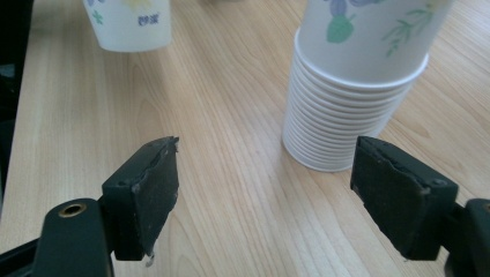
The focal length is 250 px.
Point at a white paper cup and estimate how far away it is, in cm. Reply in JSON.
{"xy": [130, 21], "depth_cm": 16.0}
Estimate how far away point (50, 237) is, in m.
0.06
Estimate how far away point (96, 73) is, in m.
0.28
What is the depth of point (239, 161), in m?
0.21
